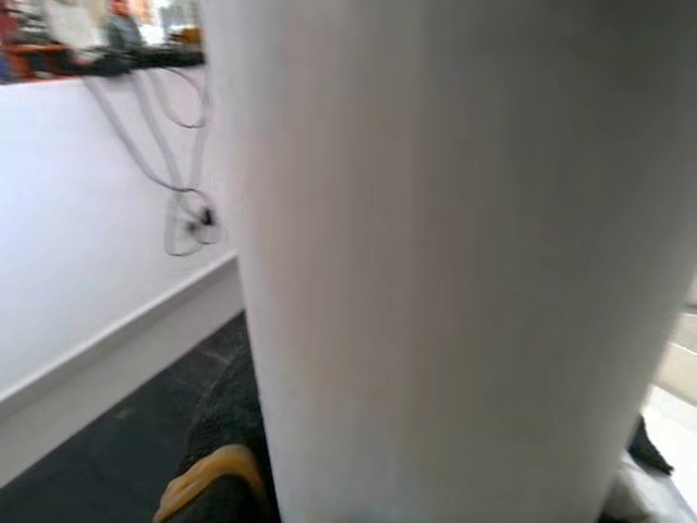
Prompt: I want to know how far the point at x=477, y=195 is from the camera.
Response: Approximately 4.4 centimetres

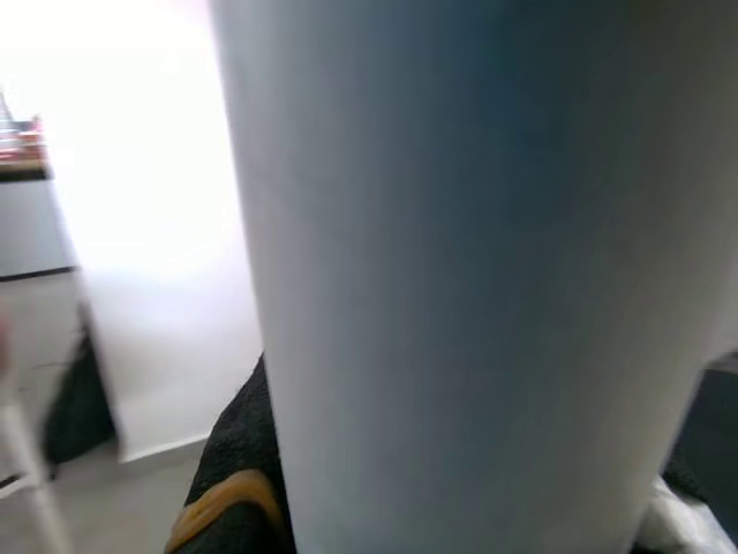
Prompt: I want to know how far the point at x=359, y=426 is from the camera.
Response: Approximately 5.8 centimetres

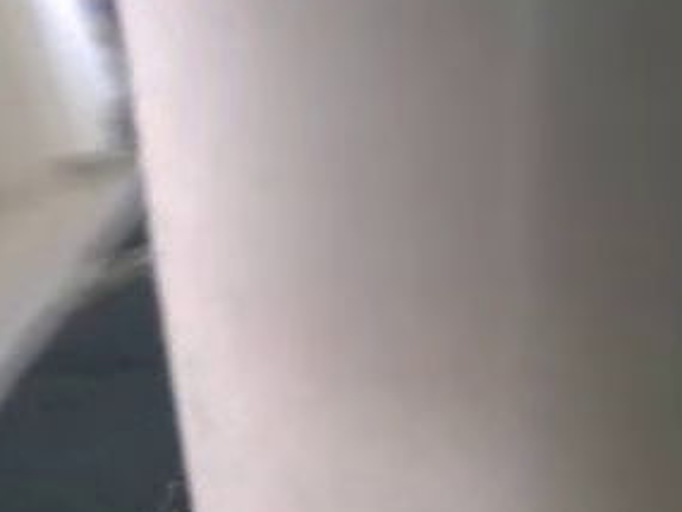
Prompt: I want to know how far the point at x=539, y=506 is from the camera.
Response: Approximately 4.8 centimetres

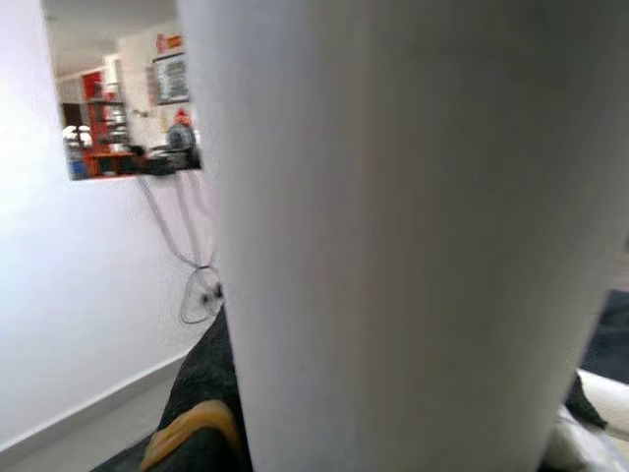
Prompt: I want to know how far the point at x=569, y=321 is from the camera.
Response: Approximately 5.3 centimetres

